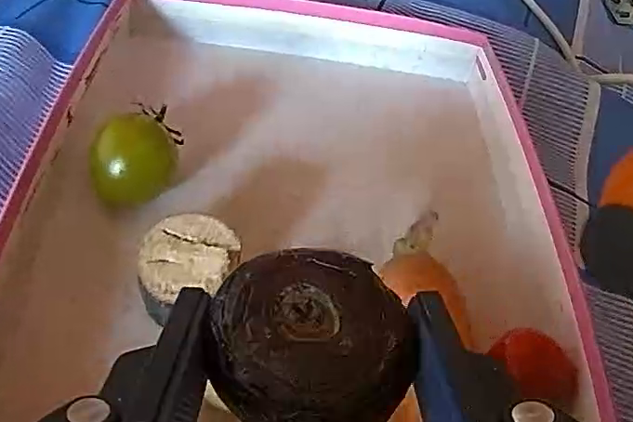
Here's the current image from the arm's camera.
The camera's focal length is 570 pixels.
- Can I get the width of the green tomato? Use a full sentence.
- Width-wise, the green tomato comes in at 0.031m.
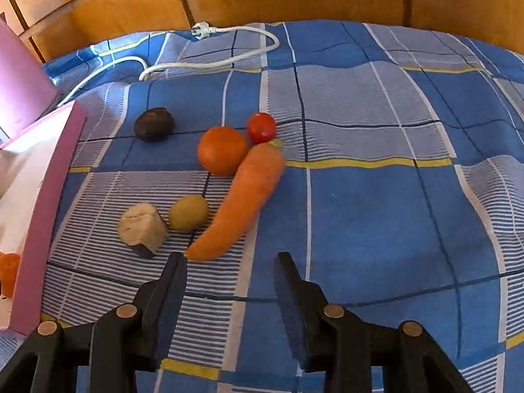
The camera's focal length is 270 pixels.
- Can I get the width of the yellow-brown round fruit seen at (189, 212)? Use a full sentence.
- Width-wise, the yellow-brown round fruit seen at (189, 212) comes in at 0.028m.
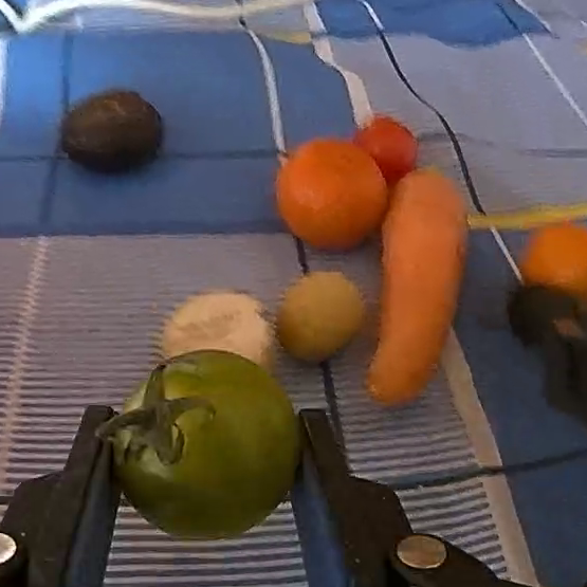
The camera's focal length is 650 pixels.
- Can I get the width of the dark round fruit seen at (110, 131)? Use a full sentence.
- Width-wise, the dark round fruit seen at (110, 131) comes in at 0.042m.
